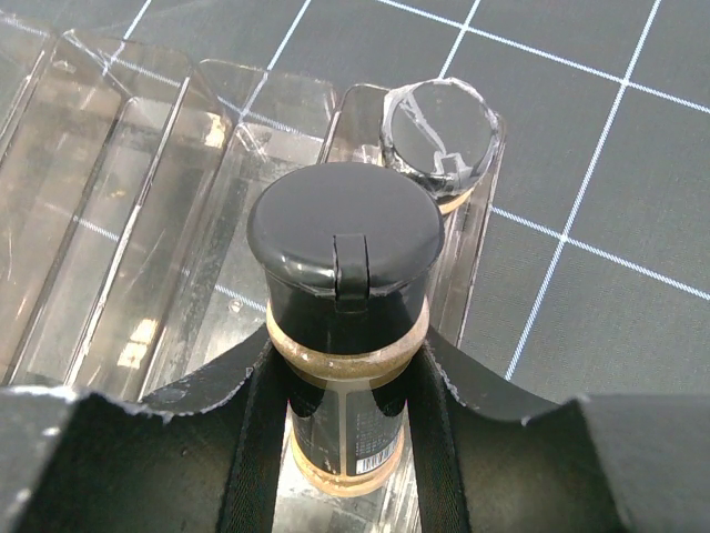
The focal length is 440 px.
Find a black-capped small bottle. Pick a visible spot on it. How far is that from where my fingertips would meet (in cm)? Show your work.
Where the fingertips would meet: pixel (348, 318), depth ≈ 14.9 cm
Black-capped small bottle: pixel (346, 235), depth ≈ 8.6 cm
Forward = object depth - fingertip depth = 8.6 - 14.9 = -6.3 cm
Right of the fingertips ≈ 0.1 cm
Down from the fingertips ≈ -2.4 cm
Total distance = √(forward² + right² + down²) = √((-6.3)² + 0.1² + (-2.4)²) = 6.7 cm
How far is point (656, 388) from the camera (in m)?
0.226
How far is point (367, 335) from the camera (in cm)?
9.3
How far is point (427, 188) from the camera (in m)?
0.146
